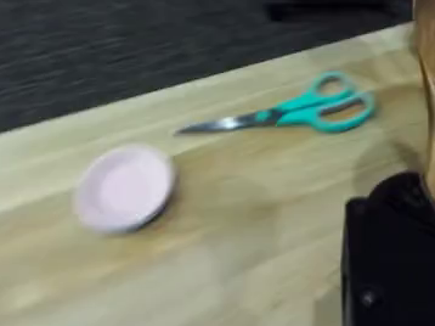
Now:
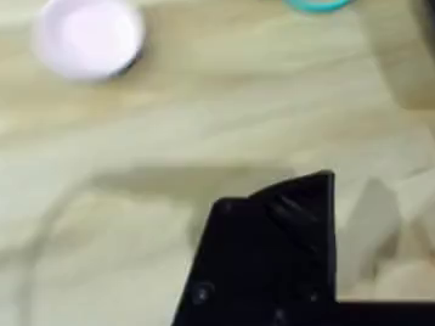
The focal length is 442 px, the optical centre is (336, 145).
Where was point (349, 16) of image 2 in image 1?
[371, 129]
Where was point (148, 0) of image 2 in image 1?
[181, 149]
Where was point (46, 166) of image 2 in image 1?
[80, 324]
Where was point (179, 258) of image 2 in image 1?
out of view
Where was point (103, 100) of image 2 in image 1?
[138, 248]
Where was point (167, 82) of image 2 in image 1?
[198, 221]
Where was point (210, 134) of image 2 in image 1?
[244, 267]
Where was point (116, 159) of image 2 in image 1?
[148, 308]
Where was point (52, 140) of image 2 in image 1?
[87, 296]
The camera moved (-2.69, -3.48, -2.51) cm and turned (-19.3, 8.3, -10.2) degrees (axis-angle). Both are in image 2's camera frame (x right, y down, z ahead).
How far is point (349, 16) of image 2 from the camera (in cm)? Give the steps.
Match in image 1: (371, 129)
Lens distortion: small
Without the rotation = (371, 129) rotated by (19.3, -8.3, 10.2) degrees = (323, -26)
Shift in y = -26 - 16 = -42 px
Pixels from centre = -26 - 145 = -171 px
Depth = (focal length · move down - pixels from centre · move ahead) / shift = (442 · (-3.48) - (-171) · (-2.51)) / (-42) = (-1538.16 - 429.21) / (-42) = -1967.37 / (-42) = 46.8 cm
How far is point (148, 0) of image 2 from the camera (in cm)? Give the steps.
Match in image 1: (181, 149)
Lens distortion: small
Without the rotation = (181, 149) rotated by (19.3, -8.3, 10.2) degrees = (107, -49)
Shift in y = -49 - 0 = -49 px
Pixels from centre = -49 - 145 = -194 px
Depth = (focal length · move down - pixels from centre · move ahead) / shift = (442 · (-3.48) - (-194) · (-2.51)) / (-49) = (-1538.16 - 486.94) / (-49) = -2025.1 / (-49) = 41.3 cm
